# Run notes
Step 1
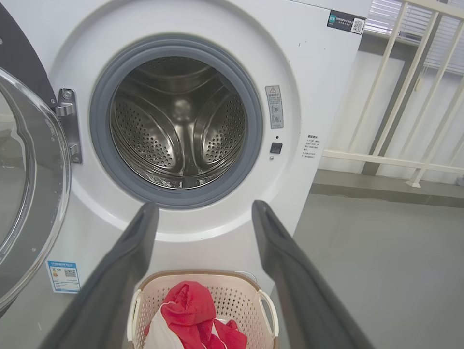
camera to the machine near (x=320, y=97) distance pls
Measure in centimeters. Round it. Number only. 46
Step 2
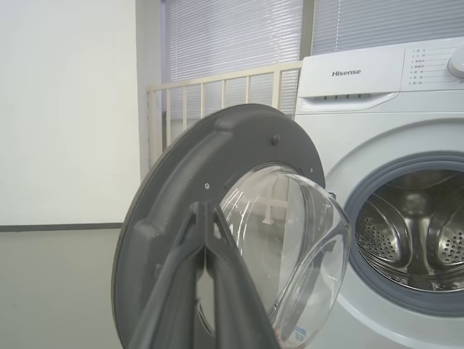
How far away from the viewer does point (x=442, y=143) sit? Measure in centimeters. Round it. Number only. 47
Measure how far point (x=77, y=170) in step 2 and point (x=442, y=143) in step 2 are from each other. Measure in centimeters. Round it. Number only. 170
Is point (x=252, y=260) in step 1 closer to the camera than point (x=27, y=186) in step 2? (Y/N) Y
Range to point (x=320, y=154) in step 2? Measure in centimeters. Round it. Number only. 57
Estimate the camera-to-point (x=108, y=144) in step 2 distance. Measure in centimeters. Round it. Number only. 149
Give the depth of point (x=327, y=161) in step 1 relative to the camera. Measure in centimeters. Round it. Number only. 172
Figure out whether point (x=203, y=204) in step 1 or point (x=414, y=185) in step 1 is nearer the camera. point (x=203, y=204) in step 1
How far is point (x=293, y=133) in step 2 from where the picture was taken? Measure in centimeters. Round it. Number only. 39
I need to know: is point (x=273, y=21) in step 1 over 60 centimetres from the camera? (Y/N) N
